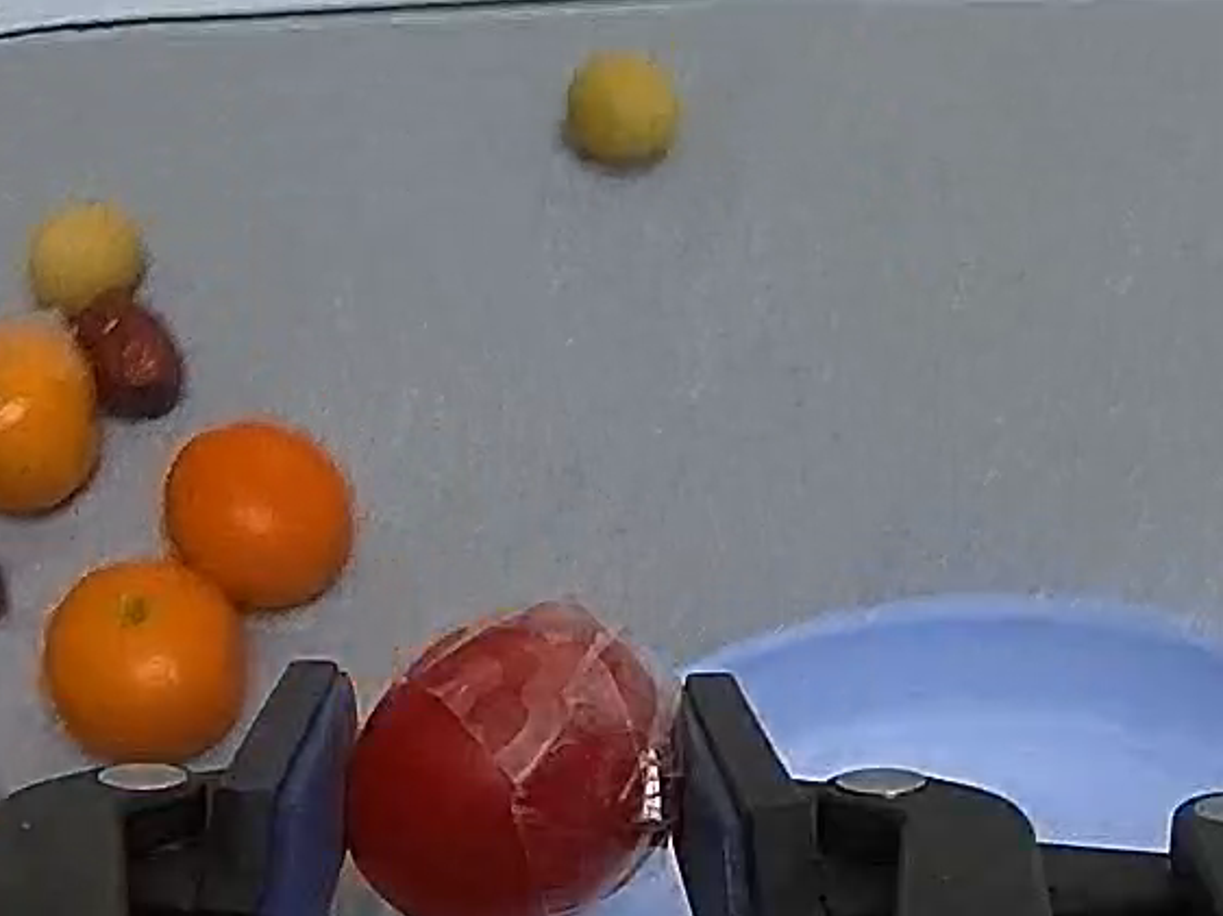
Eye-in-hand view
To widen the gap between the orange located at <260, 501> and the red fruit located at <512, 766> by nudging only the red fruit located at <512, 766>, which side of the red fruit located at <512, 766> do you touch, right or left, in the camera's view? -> left
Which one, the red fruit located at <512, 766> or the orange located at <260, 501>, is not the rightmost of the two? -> the orange
